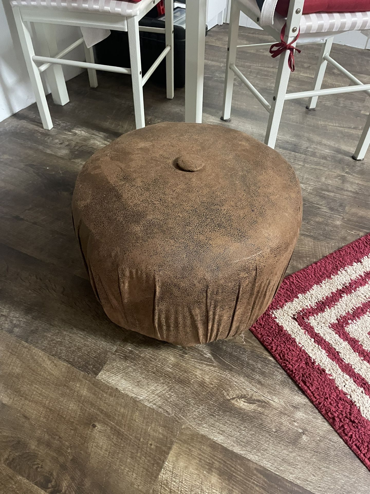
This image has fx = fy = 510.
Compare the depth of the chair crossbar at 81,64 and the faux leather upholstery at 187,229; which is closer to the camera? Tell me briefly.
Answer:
The faux leather upholstery, I think.
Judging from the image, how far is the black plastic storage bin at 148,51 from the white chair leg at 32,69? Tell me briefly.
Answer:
About 1.7 feet apart.
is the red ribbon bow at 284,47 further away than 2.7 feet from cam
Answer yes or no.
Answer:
Yes.
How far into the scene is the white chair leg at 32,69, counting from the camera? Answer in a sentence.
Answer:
That's 5.9 feet.
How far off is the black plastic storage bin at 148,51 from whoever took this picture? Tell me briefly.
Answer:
Roughly 6.9 feet from the viewpoint.
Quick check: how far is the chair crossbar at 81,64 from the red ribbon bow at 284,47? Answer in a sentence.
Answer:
They're about 2.2 feet apart.
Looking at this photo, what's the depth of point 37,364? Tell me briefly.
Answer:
4.3 feet from the camera.
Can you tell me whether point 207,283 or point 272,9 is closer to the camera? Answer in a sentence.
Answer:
It's point 207,283.
